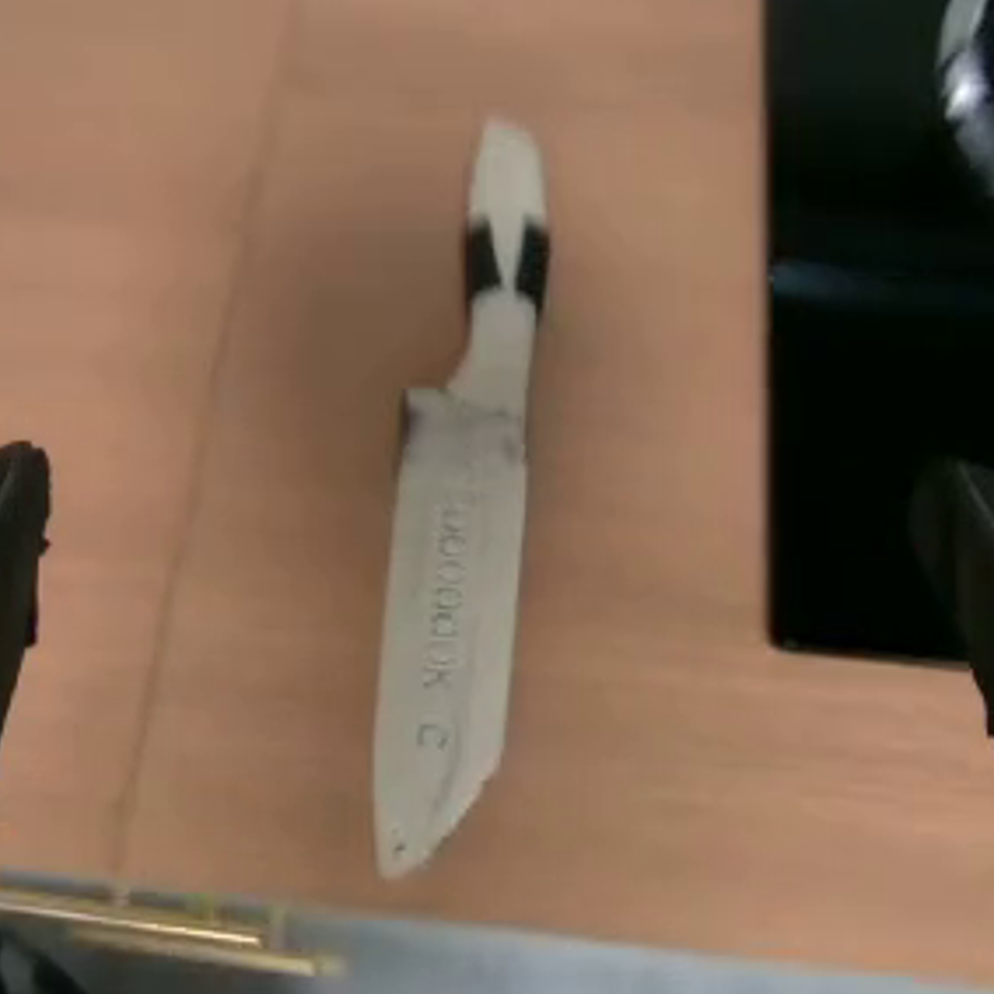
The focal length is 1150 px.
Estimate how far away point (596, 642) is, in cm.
38.9
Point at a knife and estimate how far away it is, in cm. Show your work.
Pixel: (467, 568)
Edge pixels: (396, 495), (525, 507)
Apparent size = √((525 - 396)² + (507 - 495)²) = 130 px
Actual size ≈ 4.6 cm
Depth = focal length · actual size / apparent size = 1150 · 4.6 / 130 = 40.7 cm
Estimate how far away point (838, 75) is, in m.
0.493
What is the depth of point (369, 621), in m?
0.395
